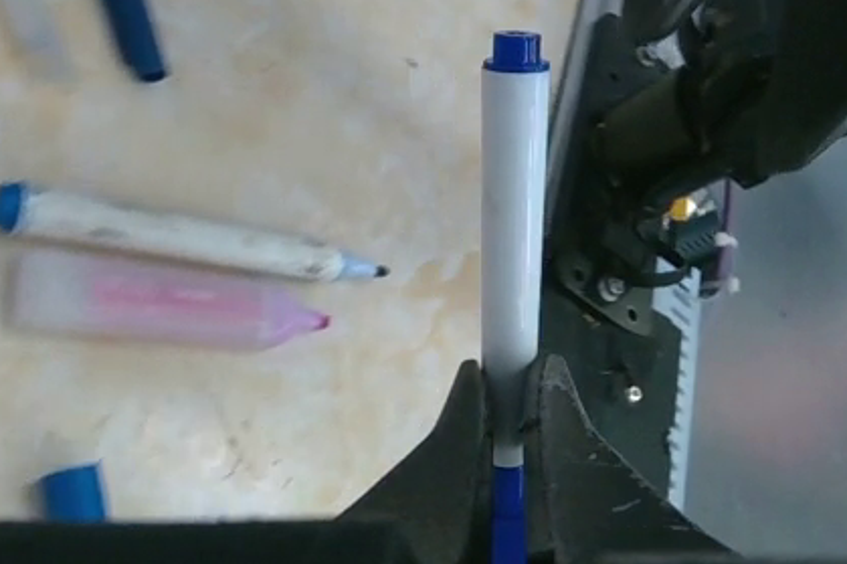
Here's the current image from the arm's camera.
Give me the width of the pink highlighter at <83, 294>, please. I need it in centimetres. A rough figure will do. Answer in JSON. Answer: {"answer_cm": 2}
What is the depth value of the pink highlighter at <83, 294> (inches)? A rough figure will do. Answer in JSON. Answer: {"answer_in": 10}
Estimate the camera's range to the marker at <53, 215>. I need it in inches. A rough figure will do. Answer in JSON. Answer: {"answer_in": 10}
